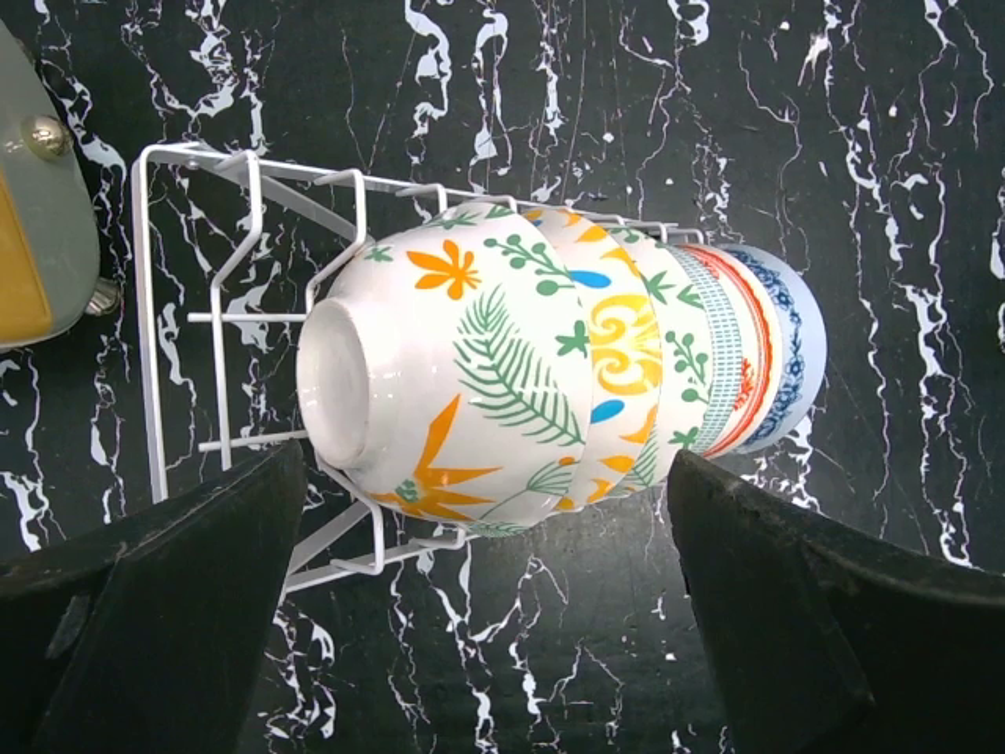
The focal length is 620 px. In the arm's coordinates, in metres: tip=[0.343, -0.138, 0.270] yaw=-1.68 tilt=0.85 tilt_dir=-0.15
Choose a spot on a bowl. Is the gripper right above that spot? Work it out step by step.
Bowl: at (442, 391)
Going straight down, the gripper lands at: (480, 445)
Gap right in the picture ≈ -0.011 m
Gap up in the picture ≈ 0.015 m
Picture right, in the arm's axes = (cos(yaw), sin(yaw)) = (cos(-1.68), sin(-1.68)) = (-0.109, -0.994)
Picture up, in the arm's axes = (-sin(yaw), cos(yaw)) = (0.994, -0.109)
Move = gap right × picture right + gap up × picture up = -0.011 × (-0.109, -0.994) + 0.015 × (0.994, -0.109) = (0.016, 0.009) m
New position = tip + move = (0.343, -0.138) + (0.016, 0.009) = (0.359, -0.129) m
Length of the move = √(0.016² + 0.009²) = 0.018 m
Lined up (within 0.02 m)? 0.018 < 0.02, so yes
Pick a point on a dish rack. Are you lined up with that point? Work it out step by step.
Dish rack: at (256, 173)
Going straight down, the gripper lands at: (480, 445)
Gap right in the picture ≈ -0.068 m
Gap up in the picture ≈ 0.081 m
Picture right, in the arm's axes = (cos(yaw), sin(yaw)) = (cos(-1.68), sin(-1.68)) = (-0.109, -0.994)
Picture up, in the arm's axes = (-sin(yaw), cos(yaw)) = (0.994, -0.109)
Move = gap right × picture right + gap up × picture up = -0.068 × (-0.109, -0.994) + 0.081 × (0.994, -0.109) = (0.088, 0.059) m
New position = tip + move = (0.343, -0.138) + (0.088, 0.059) = (0.431, -0.079) m
Length of the move = √(0.088² + 0.059²) = 0.106 m
Lined up (within 0.02 m)? 0.106 ≥ 0.02, so no
